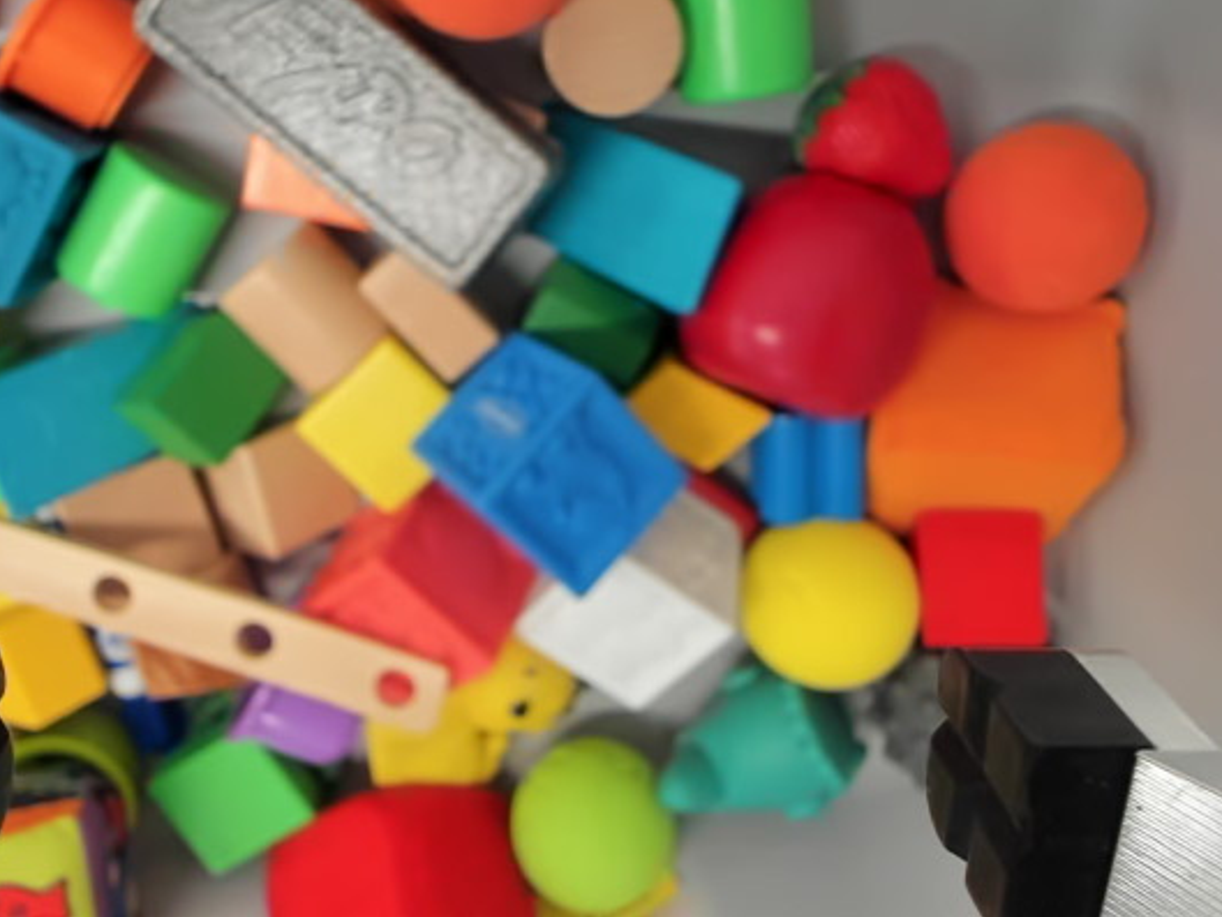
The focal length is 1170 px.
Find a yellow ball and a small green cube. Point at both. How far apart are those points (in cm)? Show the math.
Yellow ball: pixel (832, 601), depth: about 39.2 cm
Small green cube: pixel (211, 386), depth: about 38.6 cm
Difference across the image: about 21.8 cm
Depth difference = 39.2 - 38.6 = 0.6 cm
Total distance = sqrt(difference across the image^2 + depth difference^2) = sqrt(21.8^2 + 0.6^2) = 21.8 cm
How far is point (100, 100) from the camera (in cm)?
36.4
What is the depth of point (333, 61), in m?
0.339
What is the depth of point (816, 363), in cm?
35.4
